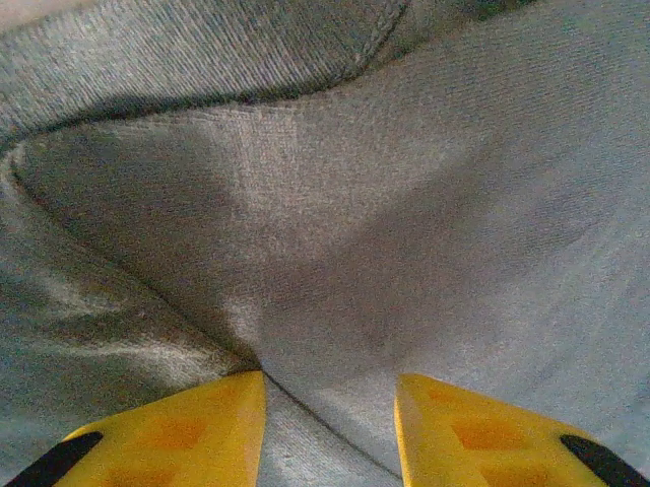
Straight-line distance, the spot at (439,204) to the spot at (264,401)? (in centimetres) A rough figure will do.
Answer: 6
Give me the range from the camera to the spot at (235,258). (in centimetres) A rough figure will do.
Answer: 8
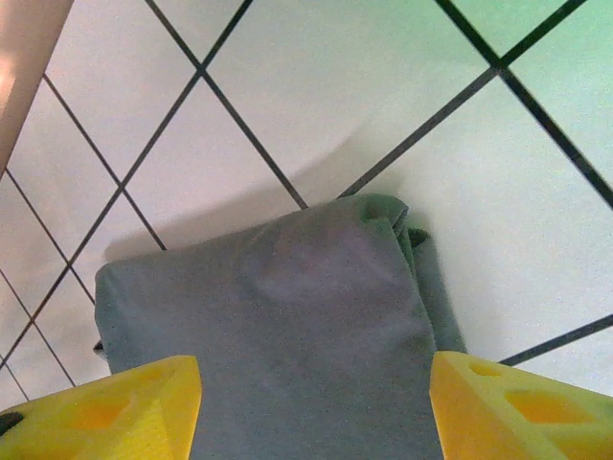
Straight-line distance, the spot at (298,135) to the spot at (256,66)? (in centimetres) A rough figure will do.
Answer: 4
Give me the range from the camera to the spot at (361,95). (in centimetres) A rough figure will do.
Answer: 16
